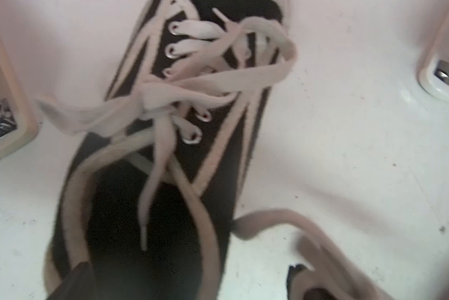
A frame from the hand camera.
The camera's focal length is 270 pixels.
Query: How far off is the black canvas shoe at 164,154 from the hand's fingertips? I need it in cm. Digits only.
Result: 4.3
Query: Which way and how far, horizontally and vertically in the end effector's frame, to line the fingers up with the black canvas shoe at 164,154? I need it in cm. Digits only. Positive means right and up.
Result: [-0.8, 2.8]
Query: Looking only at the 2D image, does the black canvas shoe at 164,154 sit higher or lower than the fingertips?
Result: higher
